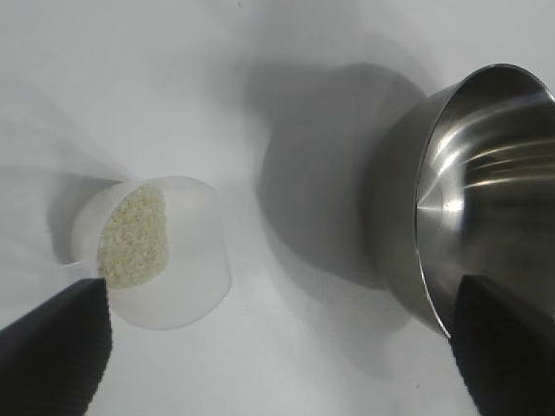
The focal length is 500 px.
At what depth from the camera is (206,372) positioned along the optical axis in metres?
0.350

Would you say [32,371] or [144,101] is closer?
[32,371]

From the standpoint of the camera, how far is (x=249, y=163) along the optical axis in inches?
14.30

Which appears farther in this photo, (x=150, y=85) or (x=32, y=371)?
(x=150, y=85)

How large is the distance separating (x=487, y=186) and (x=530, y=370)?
38.9 centimetres

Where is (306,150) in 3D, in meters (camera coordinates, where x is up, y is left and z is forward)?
(0.045, -0.023, 0.393)

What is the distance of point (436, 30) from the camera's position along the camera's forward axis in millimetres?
470

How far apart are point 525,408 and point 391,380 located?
1.271ft

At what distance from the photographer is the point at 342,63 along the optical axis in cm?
41.1

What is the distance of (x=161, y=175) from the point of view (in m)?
0.325

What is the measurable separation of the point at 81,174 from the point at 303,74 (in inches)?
7.26

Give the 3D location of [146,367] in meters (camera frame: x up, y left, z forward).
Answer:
(-0.102, 0.083, 0.325)

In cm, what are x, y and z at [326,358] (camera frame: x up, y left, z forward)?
(-12.3, -4.0, 41.1)

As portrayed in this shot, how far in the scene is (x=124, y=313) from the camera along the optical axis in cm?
22.2

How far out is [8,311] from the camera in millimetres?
278

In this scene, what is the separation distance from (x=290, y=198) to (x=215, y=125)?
0.083 m

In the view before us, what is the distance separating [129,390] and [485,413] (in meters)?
0.259

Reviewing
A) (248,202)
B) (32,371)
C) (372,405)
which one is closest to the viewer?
(32,371)

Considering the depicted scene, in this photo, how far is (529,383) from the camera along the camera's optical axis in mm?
92

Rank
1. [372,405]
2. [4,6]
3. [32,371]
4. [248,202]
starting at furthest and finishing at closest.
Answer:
[372,405], [248,202], [4,6], [32,371]

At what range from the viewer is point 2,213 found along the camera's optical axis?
0.900 ft

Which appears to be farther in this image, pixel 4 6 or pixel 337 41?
pixel 337 41
